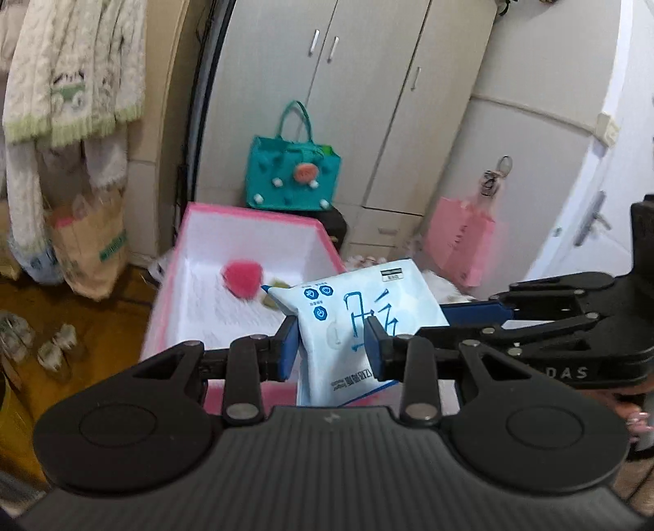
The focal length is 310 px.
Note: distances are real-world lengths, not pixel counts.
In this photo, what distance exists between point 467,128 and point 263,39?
3.101 ft

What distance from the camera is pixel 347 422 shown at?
0.055m

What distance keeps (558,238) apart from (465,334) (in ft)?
3.072

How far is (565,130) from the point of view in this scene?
718mm

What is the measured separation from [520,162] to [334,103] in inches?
28.43

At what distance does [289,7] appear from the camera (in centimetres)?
77.4

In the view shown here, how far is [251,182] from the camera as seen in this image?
0.920 metres

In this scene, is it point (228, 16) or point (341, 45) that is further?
point (341, 45)

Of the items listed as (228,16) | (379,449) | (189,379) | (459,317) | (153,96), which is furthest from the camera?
(153,96)

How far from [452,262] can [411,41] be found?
0.890 meters

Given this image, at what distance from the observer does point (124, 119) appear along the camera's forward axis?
76.8cm

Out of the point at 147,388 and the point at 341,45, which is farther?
the point at 341,45

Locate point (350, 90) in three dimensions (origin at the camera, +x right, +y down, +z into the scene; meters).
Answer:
(0.076, -0.596, 1.011)

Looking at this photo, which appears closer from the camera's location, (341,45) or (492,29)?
(341,45)

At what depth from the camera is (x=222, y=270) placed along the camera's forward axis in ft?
1.542

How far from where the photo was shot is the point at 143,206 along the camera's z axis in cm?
112.4

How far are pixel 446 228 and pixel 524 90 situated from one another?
26.31 inches

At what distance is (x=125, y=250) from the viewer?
3.348 feet

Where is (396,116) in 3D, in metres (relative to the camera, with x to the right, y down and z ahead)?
(0.265, -0.543, 1.118)

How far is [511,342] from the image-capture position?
5.18 inches

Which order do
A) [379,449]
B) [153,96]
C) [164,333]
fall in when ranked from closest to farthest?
[379,449]
[164,333]
[153,96]

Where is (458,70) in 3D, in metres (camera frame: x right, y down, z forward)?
(0.546, -0.780, 1.055)

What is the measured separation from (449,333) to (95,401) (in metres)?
0.167
